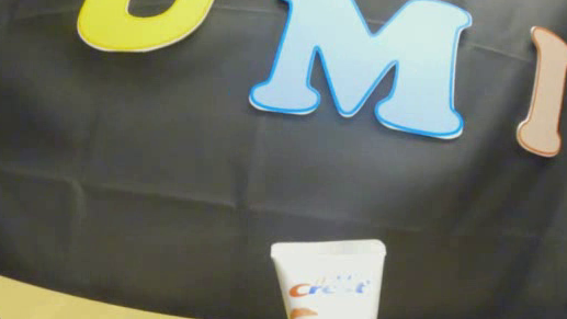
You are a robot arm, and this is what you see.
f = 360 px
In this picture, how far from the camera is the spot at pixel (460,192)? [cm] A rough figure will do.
65 centimeters or so.
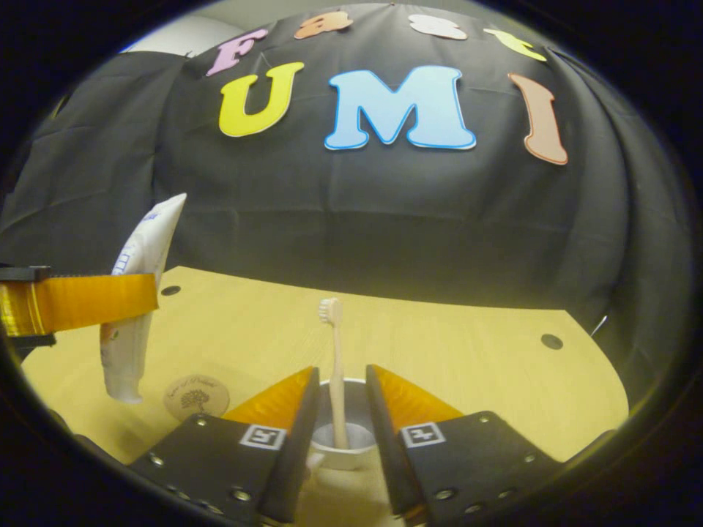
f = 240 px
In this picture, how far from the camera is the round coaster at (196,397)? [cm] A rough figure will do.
20 centimeters or so.
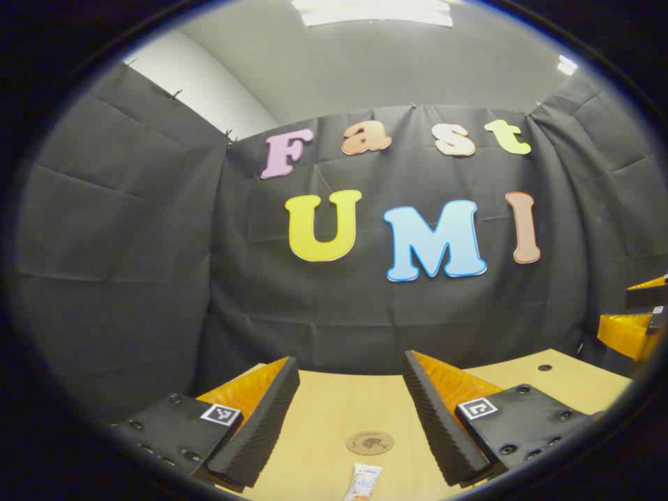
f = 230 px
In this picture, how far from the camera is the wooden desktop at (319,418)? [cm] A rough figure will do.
41 centimeters or so.
